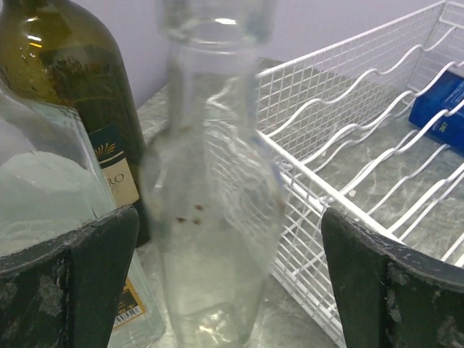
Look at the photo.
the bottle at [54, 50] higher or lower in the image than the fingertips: higher
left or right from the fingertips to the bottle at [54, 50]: left
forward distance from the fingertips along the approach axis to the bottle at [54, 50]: 8.8 cm
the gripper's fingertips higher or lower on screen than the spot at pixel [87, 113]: lower
